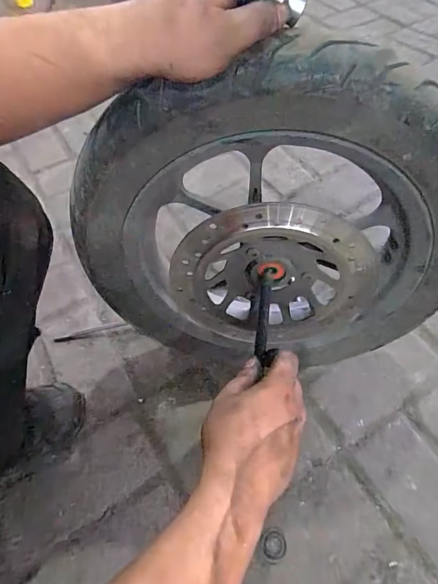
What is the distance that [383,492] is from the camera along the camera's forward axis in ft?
1.675

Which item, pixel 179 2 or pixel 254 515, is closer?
pixel 179 2

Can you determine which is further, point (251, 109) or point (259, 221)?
point (259, 221)

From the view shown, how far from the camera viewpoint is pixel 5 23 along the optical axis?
0.253m

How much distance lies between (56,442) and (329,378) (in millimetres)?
389

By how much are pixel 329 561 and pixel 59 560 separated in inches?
12.94

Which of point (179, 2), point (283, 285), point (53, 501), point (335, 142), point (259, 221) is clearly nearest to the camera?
point (179, 2)

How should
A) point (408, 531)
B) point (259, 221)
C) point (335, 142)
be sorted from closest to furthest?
point (335, 142) < point (259, 221) < point (408, 531)

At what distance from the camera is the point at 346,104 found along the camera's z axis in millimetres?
273

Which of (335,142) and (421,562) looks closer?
(335,142)

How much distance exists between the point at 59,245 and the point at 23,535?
0.489 m

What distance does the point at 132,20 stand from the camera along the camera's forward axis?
0.240m

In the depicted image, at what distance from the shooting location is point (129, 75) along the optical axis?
0.263 m

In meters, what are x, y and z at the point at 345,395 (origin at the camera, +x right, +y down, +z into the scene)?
(0.186, 0.150, 0.572)

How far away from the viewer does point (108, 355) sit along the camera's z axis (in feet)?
2.122

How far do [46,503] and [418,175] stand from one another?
59.0 centimetres

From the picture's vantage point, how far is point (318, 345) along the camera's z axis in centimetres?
52.6

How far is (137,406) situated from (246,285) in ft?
0.948

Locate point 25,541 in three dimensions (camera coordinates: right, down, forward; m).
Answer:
(-0.243, 0.312, 0.518)

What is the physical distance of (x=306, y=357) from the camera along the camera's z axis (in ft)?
1.781

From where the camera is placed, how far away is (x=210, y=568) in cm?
25.5

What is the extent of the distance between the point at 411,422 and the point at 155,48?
0.551 metres

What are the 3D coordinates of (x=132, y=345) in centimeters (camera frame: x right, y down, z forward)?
(-14.5, 8.6, 65.4)
